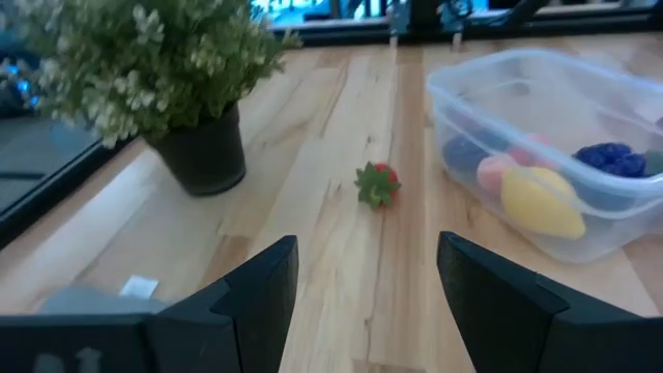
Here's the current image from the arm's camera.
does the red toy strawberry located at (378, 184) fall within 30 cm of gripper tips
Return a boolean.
True

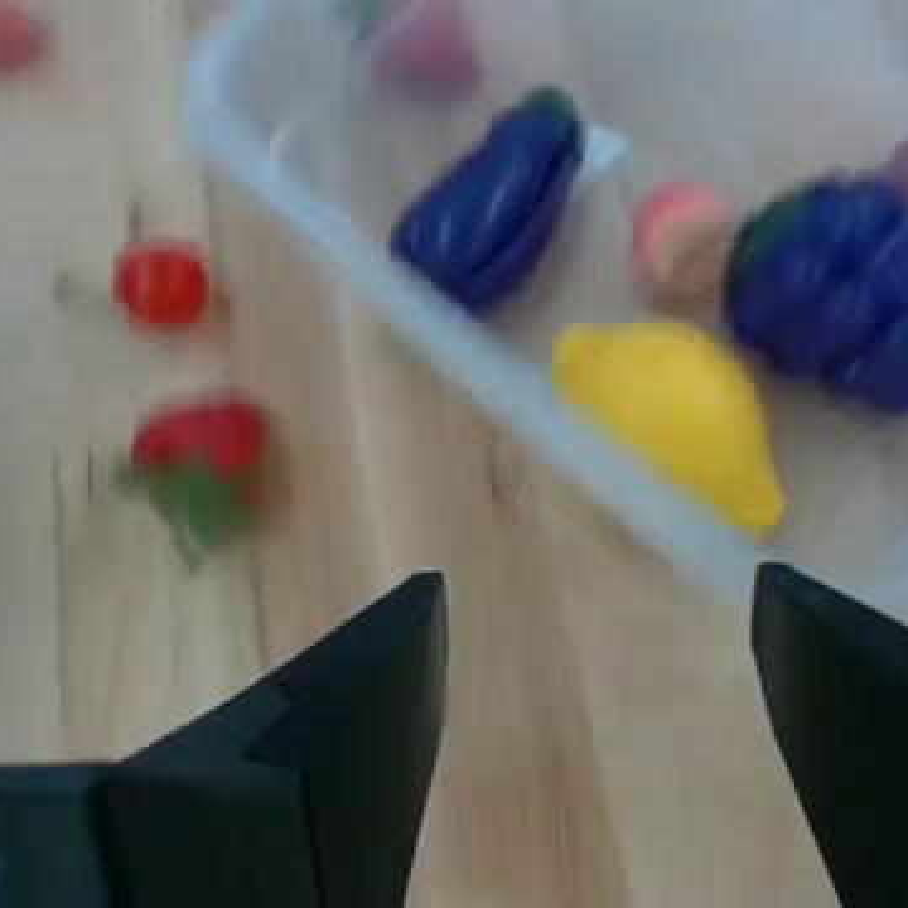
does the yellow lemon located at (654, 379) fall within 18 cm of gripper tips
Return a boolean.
True

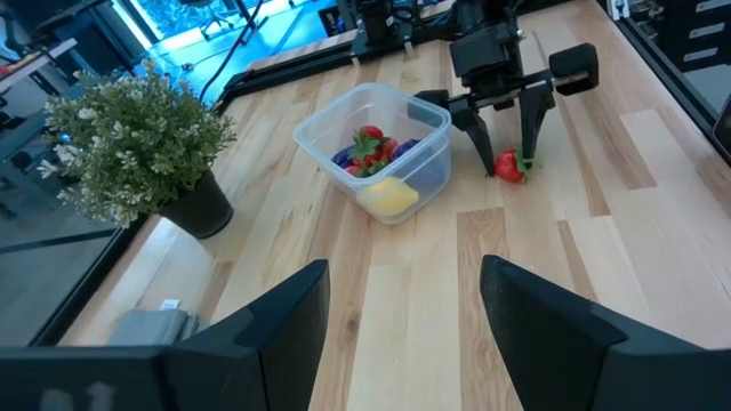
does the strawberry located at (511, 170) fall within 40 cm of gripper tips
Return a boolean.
True

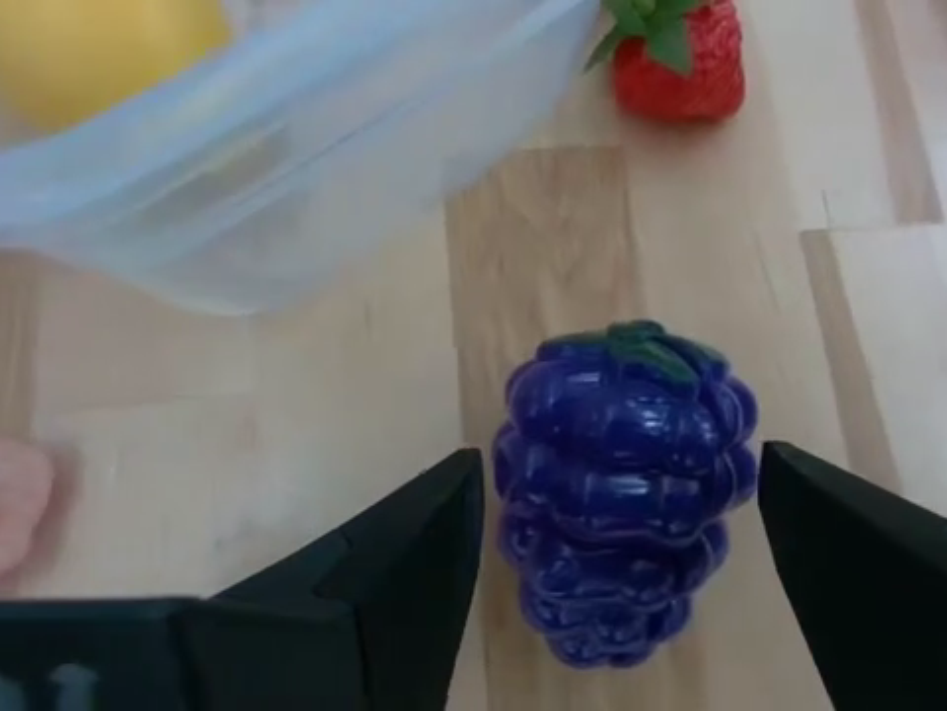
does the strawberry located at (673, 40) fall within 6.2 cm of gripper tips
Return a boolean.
False

